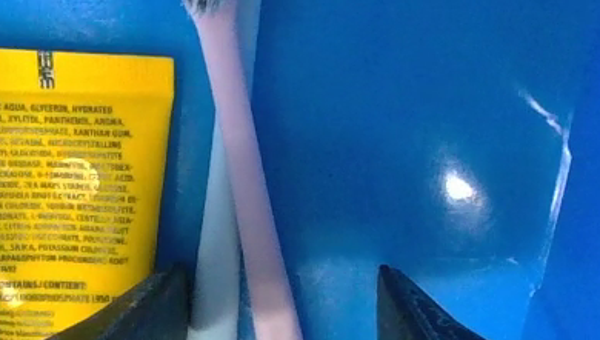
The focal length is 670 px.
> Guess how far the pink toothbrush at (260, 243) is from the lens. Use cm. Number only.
14
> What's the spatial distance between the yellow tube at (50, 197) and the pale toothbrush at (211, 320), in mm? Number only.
44
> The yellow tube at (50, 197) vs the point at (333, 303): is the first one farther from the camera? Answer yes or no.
No
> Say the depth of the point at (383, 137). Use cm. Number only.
14
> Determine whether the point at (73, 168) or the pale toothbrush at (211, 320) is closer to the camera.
point at (73, 168)
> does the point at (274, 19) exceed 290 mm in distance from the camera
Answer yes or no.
No
